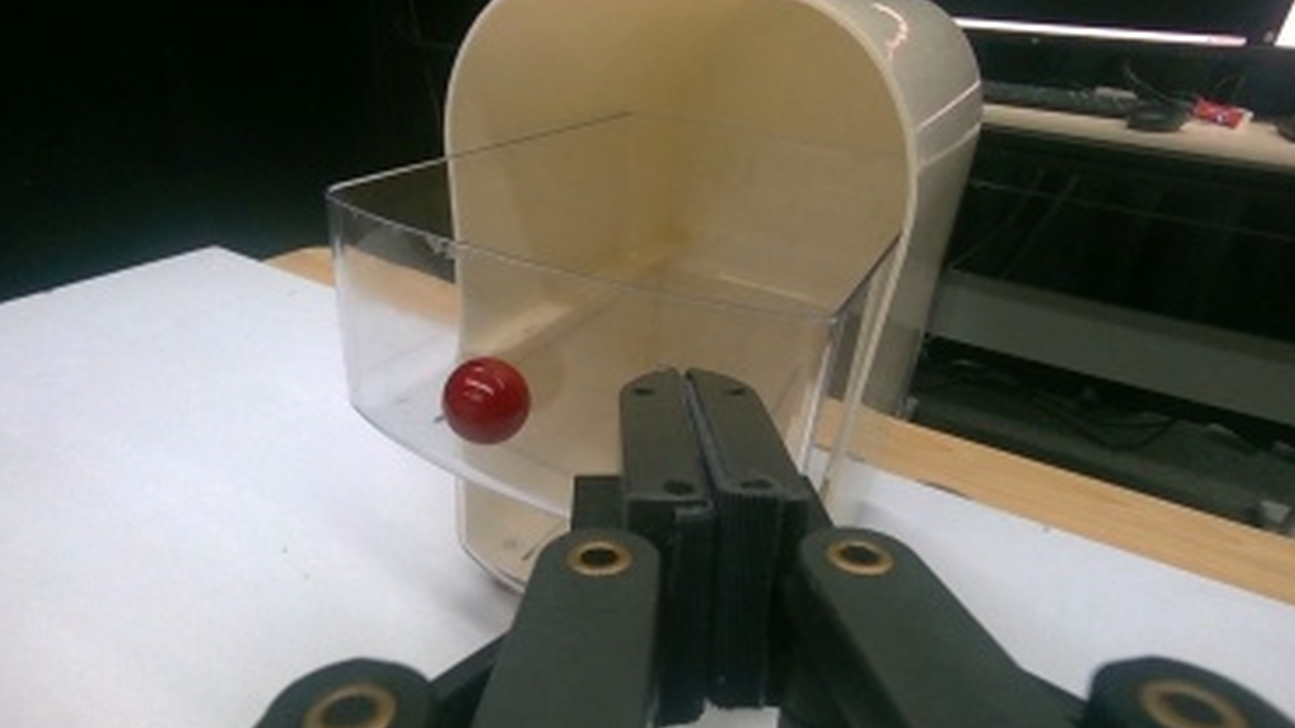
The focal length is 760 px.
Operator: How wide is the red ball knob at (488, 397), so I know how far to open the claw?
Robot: 0.7 inches
